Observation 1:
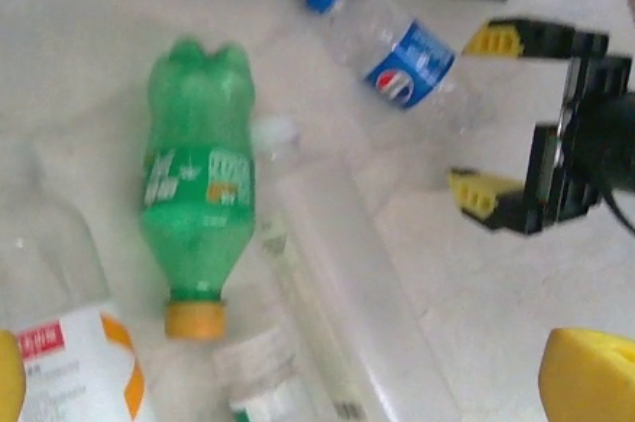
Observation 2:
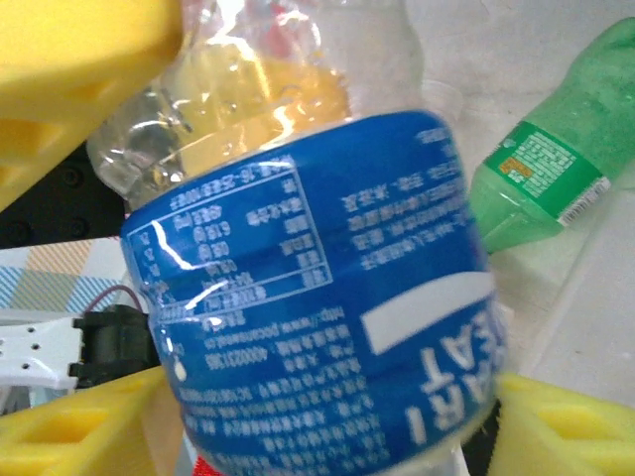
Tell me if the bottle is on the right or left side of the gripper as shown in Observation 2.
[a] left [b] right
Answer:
b
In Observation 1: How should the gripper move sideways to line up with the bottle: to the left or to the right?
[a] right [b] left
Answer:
b
